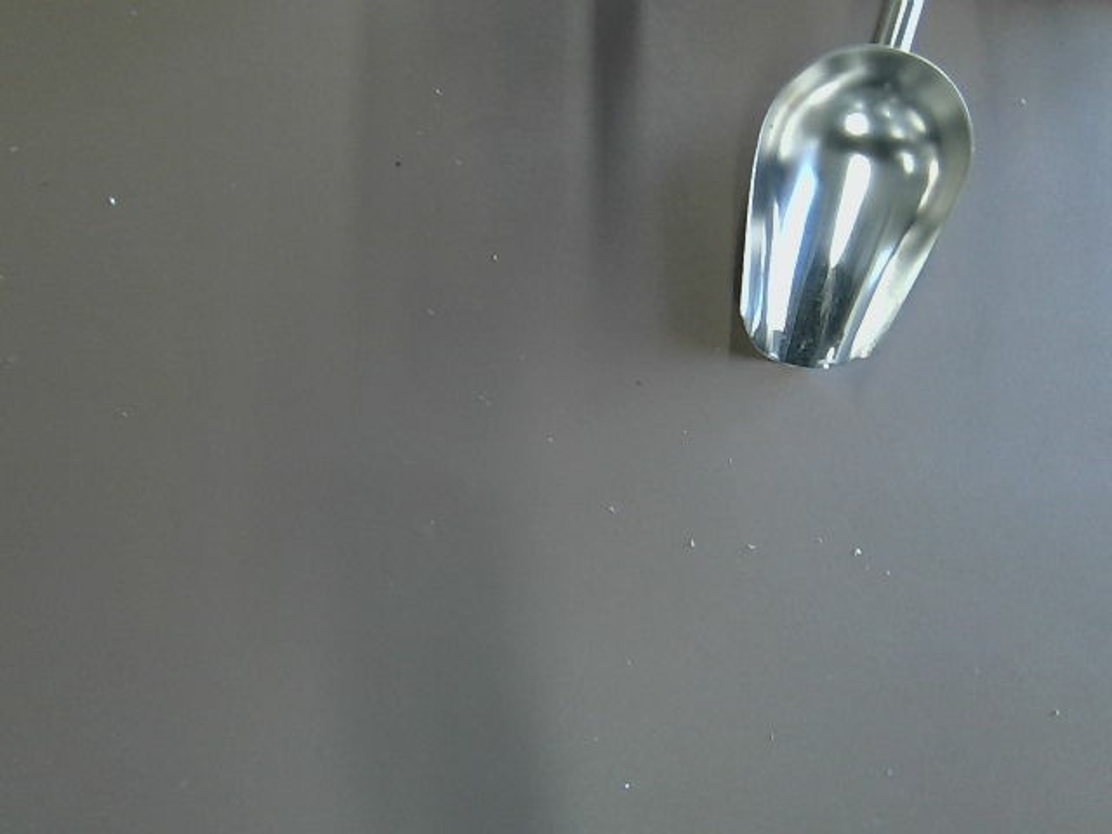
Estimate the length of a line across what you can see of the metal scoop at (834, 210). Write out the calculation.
Actual span ≈ 14.8 cm
Endpoints: (766, 353), (911, 53)
Apparent span = √((911 − 766)² + (353 − 53)²) = 333 px
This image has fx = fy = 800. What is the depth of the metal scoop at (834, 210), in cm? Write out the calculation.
Depth = focal length × actual span ÷ apparent span = 800 × 14.8 ÷ 333 = 35.6 cm
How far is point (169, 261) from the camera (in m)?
0.409
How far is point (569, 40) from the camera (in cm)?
41.2
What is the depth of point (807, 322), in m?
0.382
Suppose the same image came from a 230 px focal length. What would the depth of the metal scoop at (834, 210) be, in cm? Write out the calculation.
Depth = focal length × actual span ÷ apparent span = 230 × 14.8 ÷ 333 = 10.2 cm
